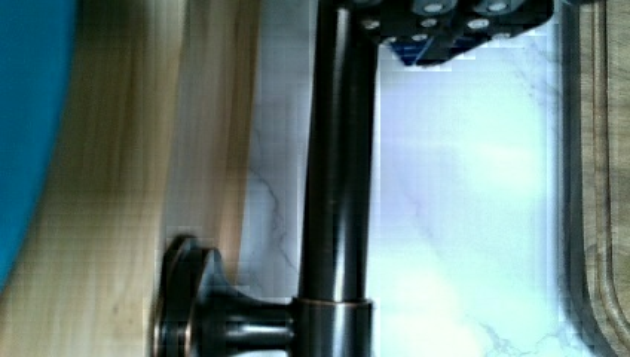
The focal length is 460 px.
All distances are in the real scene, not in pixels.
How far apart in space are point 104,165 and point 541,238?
8.22 inches

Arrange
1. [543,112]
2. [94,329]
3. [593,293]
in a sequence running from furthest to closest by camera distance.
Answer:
[543,112] > [593,293] > [94,329]

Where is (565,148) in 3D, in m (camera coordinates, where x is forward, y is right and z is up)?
(0.236, 0.125, 0.013)

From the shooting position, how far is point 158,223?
103 millimetres

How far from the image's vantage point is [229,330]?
0.127m

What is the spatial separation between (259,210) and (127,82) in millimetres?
132

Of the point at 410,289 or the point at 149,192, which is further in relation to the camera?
the point at 410,289

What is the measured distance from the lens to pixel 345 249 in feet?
0.439

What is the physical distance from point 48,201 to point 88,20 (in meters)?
0.043

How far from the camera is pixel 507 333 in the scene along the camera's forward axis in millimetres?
226

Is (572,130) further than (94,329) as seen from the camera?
Yes

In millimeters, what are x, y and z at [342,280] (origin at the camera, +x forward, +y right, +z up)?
(133, 6, -31)

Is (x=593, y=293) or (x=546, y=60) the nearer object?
(x=593, y=293)

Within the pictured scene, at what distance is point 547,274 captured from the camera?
0.756 ft

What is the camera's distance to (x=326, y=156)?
13.6 centimetres

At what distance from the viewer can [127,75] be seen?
0.349 ft

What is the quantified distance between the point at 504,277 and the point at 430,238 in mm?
41

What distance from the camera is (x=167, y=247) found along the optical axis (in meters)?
0.114

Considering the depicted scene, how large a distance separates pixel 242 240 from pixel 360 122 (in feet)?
0.380

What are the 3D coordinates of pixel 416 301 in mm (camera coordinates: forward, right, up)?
(227, 47, -63)

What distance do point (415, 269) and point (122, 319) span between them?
0.520 ft

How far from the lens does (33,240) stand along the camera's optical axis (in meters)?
0.101

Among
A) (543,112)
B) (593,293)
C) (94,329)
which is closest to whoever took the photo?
(94,329)
